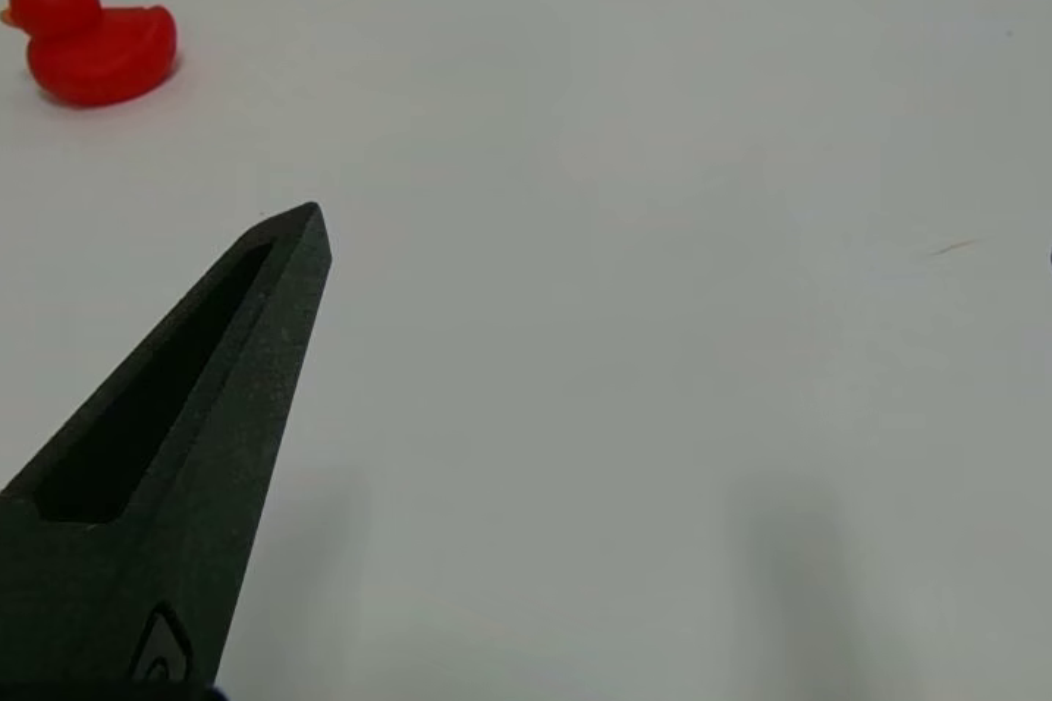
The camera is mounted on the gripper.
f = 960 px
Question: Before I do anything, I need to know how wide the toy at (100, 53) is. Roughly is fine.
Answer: 36 millimetres

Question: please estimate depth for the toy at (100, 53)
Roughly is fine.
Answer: 323 millimetres

